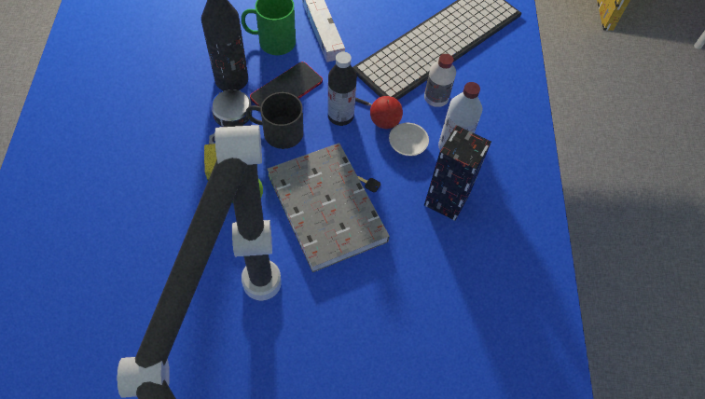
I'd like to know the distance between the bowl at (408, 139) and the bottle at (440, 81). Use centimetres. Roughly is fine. 14
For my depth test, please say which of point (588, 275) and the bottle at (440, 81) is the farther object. point (588, 275)
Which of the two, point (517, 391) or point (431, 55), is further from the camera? point (431, 55)
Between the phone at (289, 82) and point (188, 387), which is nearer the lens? point (188, 387)
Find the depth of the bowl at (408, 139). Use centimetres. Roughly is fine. 135
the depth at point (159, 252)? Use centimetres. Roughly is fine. 120
